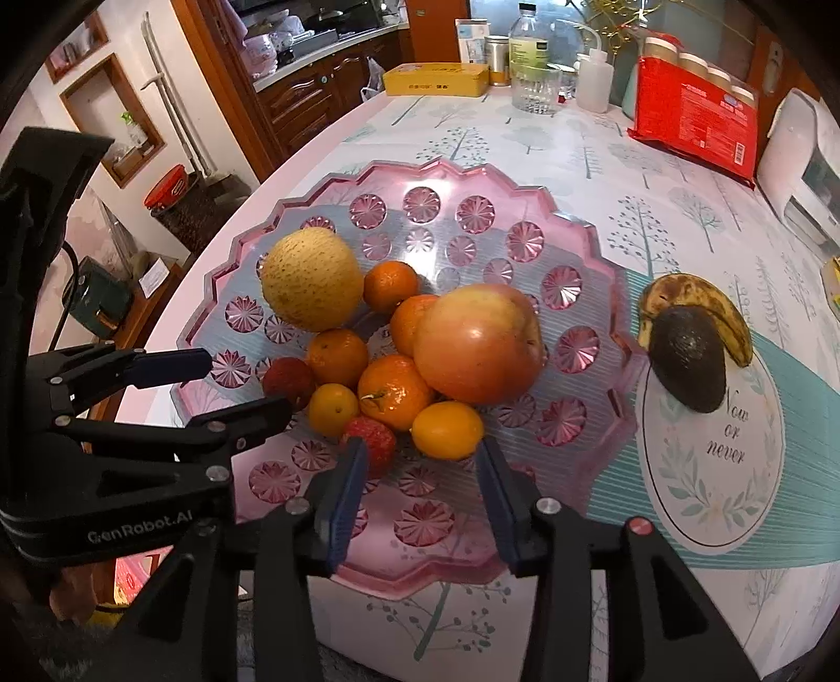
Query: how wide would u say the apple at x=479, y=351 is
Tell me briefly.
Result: Width-wise, the apple at x=479, y=351 comes in at 0.066 meters.
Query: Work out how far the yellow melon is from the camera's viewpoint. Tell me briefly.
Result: The range from the camera to the yellow melon is 0.163 meters.
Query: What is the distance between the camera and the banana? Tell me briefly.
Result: From the viewpoint of this photo, the banana is 0.191 meters away.
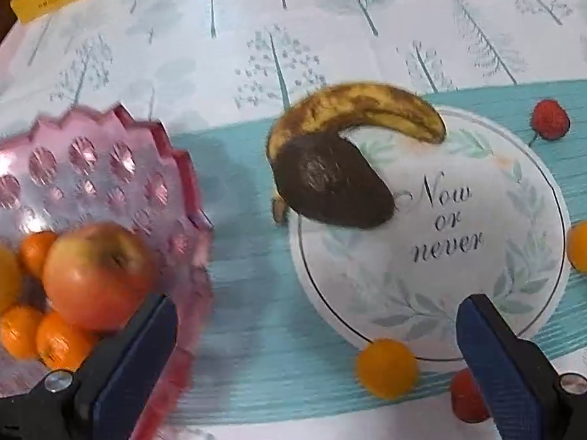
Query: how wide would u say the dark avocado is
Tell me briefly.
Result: Width-wise, the dark avocado comes in at 0.071 meters.
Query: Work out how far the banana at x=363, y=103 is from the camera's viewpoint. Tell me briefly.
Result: The range from the camera to the banana at x=363, y=103 is 0.296 meters.
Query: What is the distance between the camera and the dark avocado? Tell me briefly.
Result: From the viewpoint of this photo, the dark avocado is 0.242 meters away.
